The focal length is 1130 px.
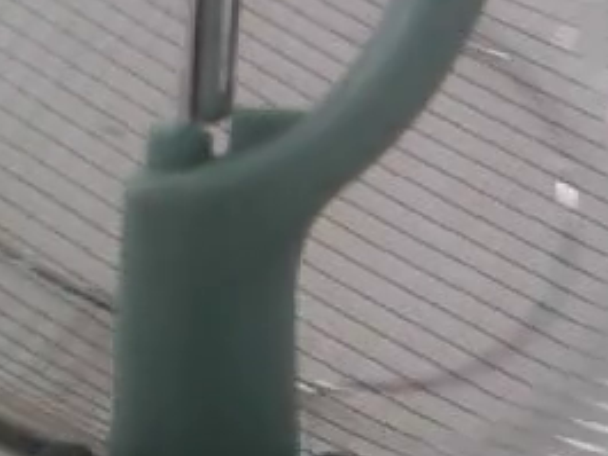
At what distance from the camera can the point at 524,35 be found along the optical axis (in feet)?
0.94

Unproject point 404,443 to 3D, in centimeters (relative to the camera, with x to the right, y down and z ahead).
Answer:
(2.1, 4.5, 23.9)

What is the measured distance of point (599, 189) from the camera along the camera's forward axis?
27.1cm

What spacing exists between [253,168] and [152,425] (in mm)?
26

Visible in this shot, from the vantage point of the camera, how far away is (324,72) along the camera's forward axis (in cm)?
27.5

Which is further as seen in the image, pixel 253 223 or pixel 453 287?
pixel 453 287

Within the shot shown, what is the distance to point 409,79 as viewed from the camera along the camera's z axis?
118mm

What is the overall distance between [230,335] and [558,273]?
0.557ft

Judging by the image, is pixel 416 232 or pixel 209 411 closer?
pixel 209 411

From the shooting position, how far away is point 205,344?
10.4 cm

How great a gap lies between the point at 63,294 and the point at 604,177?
128 millimetres

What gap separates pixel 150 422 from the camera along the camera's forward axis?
0.10 meters

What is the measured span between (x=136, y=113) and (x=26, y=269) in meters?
0.05

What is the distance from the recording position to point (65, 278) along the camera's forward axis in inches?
9.38

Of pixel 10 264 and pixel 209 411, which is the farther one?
pixel 10 264

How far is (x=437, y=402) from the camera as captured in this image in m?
0.24

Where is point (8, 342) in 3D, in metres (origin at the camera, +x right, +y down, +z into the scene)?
(-0.061, 0.024, 0.230)

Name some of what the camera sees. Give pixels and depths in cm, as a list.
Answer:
- peeler (205,333): 10.4 cm
